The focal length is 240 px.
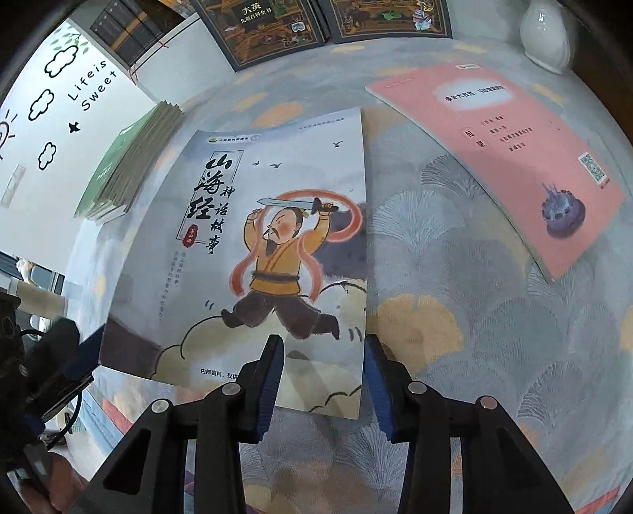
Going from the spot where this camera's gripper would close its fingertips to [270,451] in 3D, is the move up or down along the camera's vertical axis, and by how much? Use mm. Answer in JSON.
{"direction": "down", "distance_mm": 67}

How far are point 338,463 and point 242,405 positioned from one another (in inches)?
2.93

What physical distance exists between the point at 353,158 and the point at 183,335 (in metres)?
0.178

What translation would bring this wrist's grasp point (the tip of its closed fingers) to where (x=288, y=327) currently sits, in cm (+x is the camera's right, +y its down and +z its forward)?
(-1.8, -0.9, 0.7)

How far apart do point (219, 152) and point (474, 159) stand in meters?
0.229

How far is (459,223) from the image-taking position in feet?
0.399

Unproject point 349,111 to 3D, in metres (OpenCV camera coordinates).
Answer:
(0.028, -0.151, 0.180)

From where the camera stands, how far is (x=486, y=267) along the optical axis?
110 millimetres

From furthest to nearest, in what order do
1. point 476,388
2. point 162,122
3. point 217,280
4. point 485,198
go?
1. point 162,122
2. point 217,280
3. point 485,198
4. point 476,388

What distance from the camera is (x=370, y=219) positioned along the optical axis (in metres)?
0.141

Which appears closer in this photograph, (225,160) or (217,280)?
(217,280)

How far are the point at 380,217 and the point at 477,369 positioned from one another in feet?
0.334

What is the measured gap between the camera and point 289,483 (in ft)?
0.356

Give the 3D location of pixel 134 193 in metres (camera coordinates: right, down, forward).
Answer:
(-0.284, -0.133, 0.282)

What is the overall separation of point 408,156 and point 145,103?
2.597ft

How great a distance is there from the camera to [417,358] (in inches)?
4.35

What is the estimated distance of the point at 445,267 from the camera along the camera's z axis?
0.118 metres

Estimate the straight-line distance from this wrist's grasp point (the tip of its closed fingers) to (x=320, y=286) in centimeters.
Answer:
3.4

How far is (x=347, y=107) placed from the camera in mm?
183

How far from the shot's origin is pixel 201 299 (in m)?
0.159

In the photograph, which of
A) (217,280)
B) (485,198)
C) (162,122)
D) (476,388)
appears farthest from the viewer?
(162,122)

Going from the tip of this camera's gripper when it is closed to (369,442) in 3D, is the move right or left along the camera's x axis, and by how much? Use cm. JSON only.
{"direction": "right", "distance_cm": 2.5}

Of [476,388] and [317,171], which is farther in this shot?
[317,171]

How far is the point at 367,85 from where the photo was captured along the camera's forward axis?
0.616 feet

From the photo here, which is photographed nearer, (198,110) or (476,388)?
(476,388)

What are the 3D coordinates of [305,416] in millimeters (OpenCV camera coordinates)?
(-7, 75, 120)

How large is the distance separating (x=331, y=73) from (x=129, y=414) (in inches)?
17.55
